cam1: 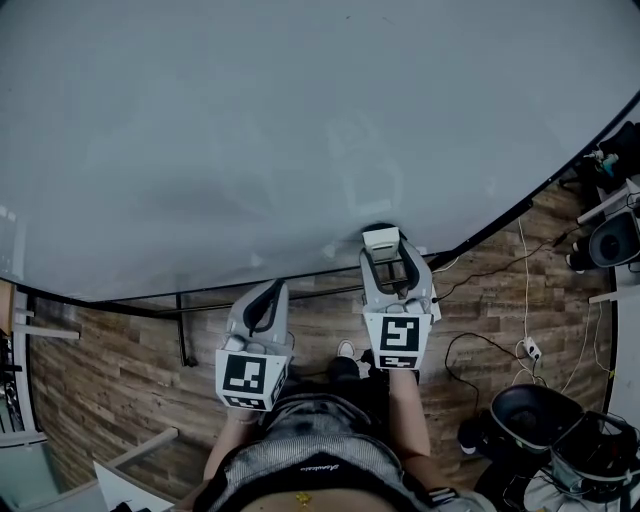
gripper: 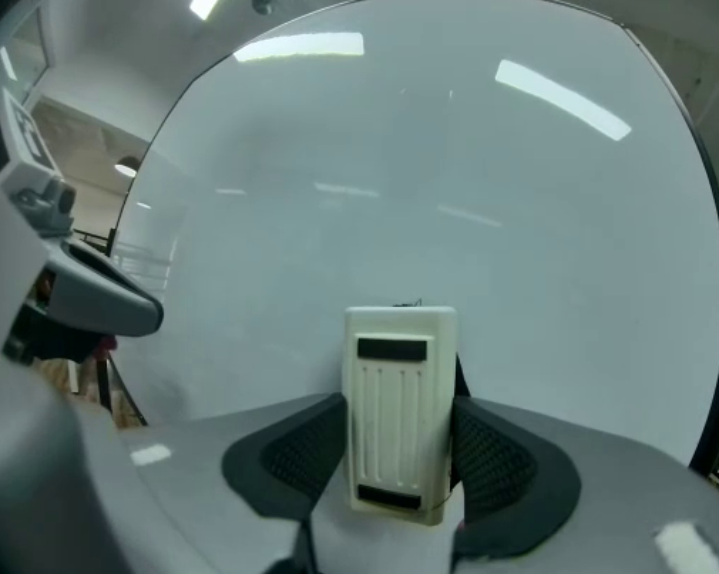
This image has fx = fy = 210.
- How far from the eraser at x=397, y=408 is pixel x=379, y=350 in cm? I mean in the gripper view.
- 2.7 centimeters
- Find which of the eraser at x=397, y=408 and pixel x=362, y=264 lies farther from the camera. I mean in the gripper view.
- pixel x=362, y=264
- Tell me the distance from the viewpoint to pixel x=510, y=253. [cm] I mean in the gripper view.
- 11.3 centimeters
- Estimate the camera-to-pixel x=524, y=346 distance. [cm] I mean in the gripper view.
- 10.6 centimeters
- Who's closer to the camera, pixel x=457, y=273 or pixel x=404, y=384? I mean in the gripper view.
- pixel x=404, y=384
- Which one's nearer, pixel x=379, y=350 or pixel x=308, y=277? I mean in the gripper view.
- pixel x=379, y=350
